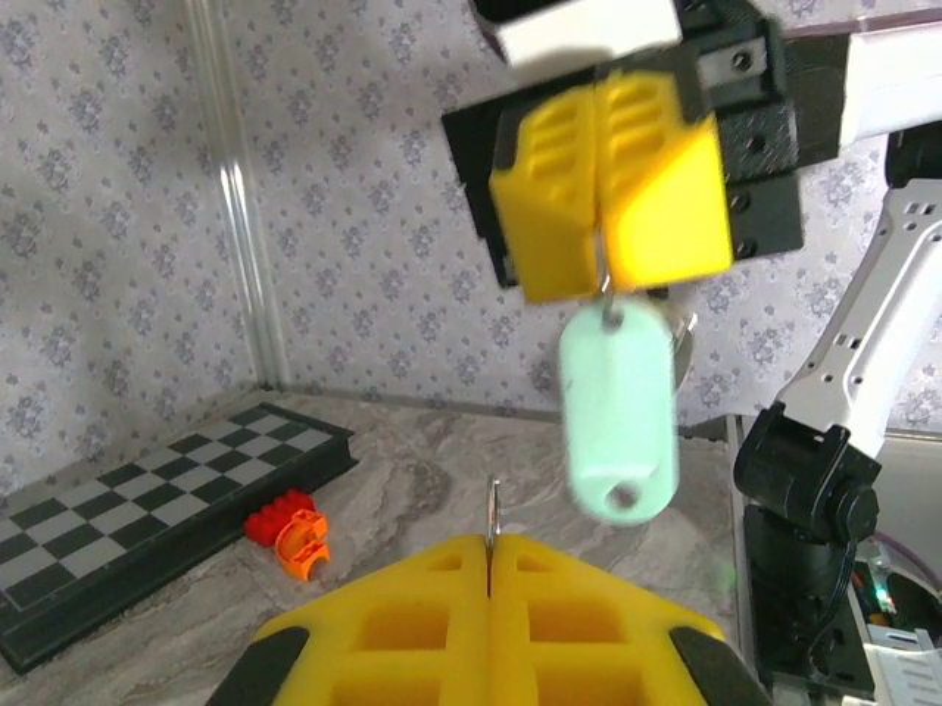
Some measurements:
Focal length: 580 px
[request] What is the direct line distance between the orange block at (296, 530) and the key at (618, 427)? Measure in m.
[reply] About 0.51 m
